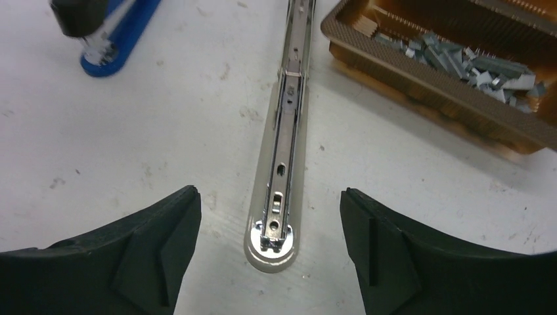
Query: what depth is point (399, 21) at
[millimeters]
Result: 288 mm.
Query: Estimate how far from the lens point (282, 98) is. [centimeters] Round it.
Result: 22 cm.
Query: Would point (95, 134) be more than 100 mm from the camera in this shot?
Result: Yep.
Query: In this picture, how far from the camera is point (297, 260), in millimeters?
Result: 190 mm.
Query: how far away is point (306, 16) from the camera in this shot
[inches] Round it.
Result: 10 in.
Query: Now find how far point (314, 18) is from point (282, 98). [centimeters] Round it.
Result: 13 cm.
